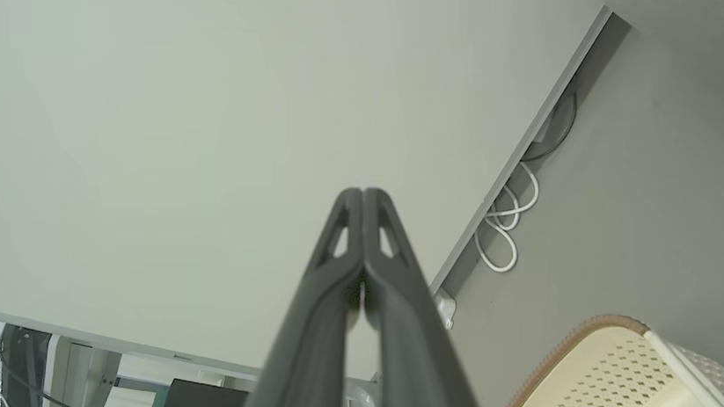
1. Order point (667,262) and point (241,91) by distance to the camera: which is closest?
Point (667,262), I think.
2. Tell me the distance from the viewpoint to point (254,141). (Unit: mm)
It's 684 millimeters away.
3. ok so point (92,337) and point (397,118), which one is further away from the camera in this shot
Point (92,337) sits farther back.
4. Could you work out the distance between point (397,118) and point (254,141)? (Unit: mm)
Roughly 231 millimeters in a straight line.
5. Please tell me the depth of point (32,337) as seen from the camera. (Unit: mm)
Close to 874 millimeters.
